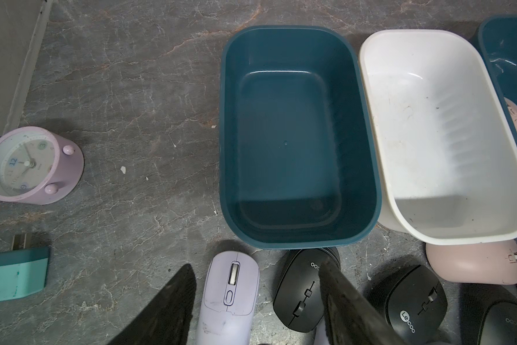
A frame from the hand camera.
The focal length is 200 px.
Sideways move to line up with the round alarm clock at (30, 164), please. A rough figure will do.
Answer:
left: 27 centimeters
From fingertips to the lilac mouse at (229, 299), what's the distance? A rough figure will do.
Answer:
13 centimeters
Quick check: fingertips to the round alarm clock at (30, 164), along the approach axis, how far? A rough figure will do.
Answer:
14 centimeters
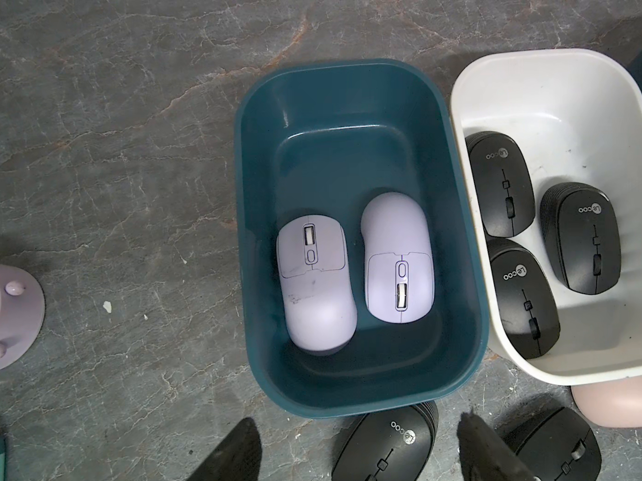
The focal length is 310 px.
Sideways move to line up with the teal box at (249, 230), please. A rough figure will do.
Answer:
left: 8 centimeters
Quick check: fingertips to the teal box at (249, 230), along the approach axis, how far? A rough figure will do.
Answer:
15 centimeters
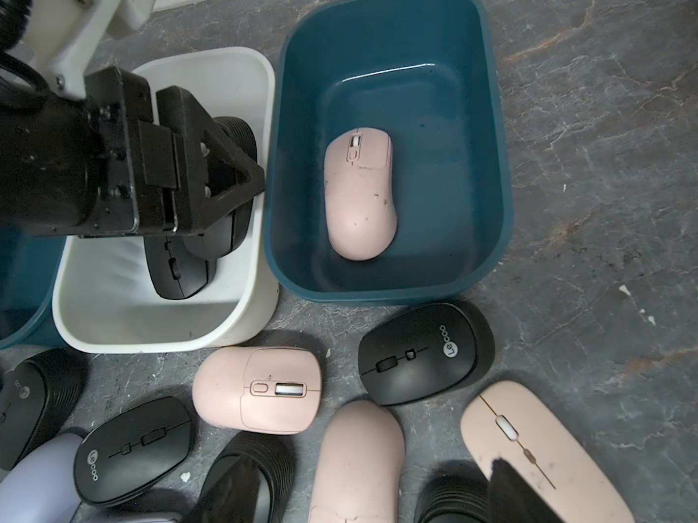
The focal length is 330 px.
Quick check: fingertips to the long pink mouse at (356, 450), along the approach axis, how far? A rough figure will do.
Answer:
9 centimeters
